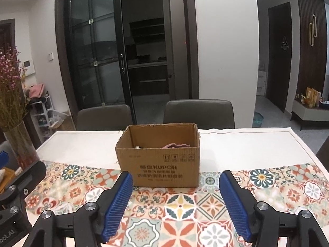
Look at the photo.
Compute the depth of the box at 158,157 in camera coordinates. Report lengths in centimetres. 42.6
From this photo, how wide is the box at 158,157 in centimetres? 22.9
